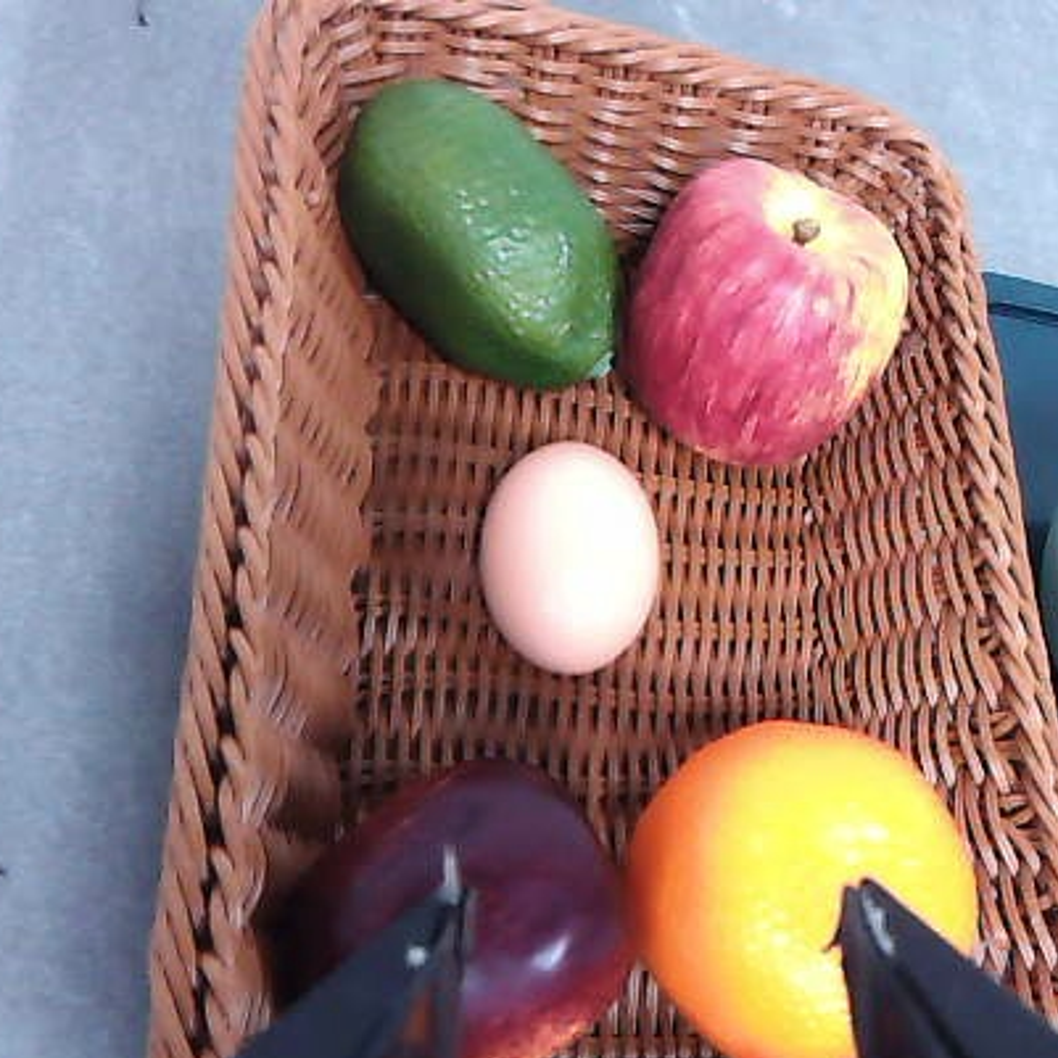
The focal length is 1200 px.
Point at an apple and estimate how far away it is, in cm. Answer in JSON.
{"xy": [769, 302], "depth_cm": 28.9}
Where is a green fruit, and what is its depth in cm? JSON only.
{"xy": [473, 230], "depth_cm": 28.8}
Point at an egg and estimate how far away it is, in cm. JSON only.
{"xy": [568, 555], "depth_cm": 27.8}
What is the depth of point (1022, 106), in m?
0.480
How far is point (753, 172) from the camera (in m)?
0.308
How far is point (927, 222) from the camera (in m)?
0.350
